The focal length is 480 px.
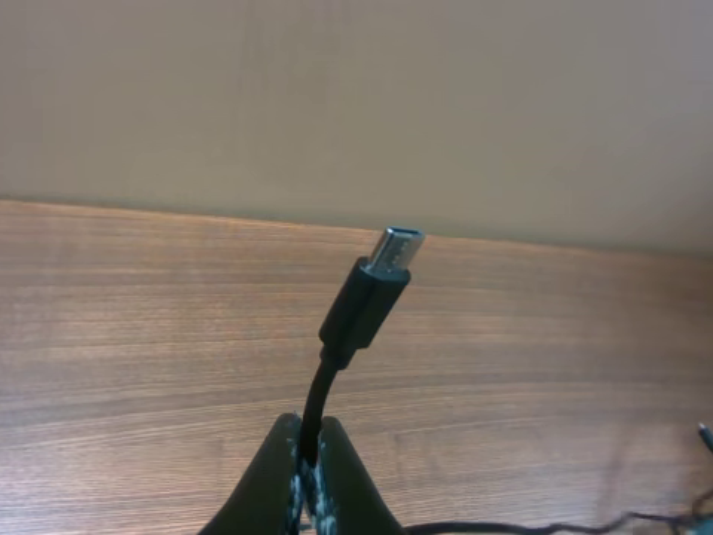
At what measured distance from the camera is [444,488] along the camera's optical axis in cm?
44.8

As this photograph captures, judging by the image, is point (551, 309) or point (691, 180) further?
point (691, 180)

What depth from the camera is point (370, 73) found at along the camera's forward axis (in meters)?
0.50

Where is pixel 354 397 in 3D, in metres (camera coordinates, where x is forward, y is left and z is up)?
(0.480, 0.003, -0.129)

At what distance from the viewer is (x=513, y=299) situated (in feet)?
2.14

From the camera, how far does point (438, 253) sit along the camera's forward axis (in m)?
0.67

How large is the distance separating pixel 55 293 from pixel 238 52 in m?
0.29

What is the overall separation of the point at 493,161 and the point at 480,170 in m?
0.02

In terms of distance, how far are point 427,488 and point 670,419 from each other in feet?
1.13

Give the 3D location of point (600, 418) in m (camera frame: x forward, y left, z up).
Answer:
(0.566, -0.274, -0.170)

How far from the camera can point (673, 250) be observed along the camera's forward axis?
87.0 centimetres

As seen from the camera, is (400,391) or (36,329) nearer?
(36,329)

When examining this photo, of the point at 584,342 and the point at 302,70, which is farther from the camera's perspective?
the point at 584,342

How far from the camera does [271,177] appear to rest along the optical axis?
571 mm

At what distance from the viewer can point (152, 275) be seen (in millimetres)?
494

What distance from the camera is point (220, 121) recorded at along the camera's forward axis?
500 mm

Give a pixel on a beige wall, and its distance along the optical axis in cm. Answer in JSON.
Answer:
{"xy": [281, 103], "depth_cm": 50.0}

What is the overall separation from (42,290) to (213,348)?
17.6cm
